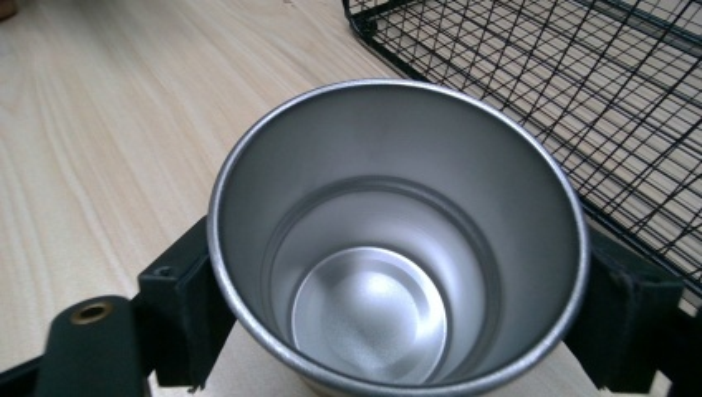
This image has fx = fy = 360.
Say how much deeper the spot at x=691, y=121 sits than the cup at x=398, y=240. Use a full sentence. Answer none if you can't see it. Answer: From the camera, the spot at x=691, y=121 is more distant than the cup at x=398, y=240 by 9.8 cm.
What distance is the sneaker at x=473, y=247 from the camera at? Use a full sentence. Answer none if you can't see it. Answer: none
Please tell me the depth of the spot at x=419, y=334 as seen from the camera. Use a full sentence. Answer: The spot at x=419, y=334 is at a depth of 10.8 cm.
